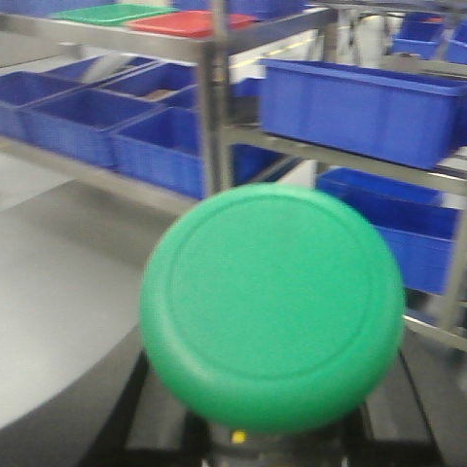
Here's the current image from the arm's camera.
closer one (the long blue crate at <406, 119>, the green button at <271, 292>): the green button
